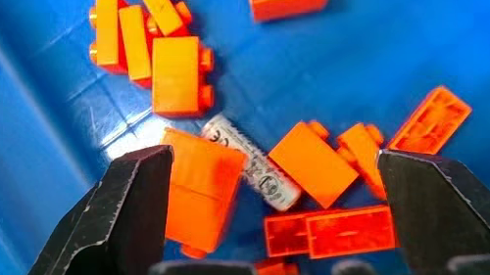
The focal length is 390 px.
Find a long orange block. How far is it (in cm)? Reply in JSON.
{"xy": [182, 63], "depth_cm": 14.6}
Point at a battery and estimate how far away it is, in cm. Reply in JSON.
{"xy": [280, 193], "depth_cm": 14.1}
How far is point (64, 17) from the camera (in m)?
0.164
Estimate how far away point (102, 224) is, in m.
0.063
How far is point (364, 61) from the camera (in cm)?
15.5
